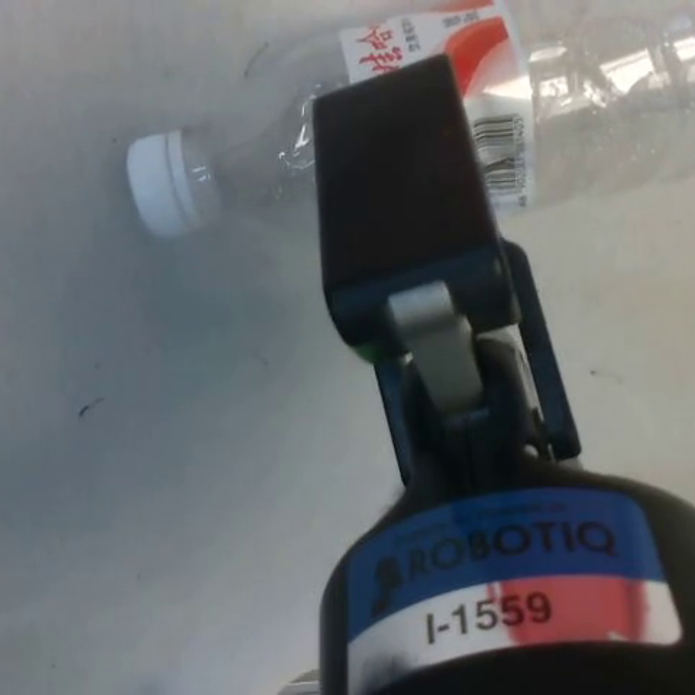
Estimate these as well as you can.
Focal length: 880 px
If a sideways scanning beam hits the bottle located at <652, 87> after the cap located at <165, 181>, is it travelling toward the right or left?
right
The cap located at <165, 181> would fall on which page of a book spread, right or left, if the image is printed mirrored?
right
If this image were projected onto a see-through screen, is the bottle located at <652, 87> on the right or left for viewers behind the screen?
left
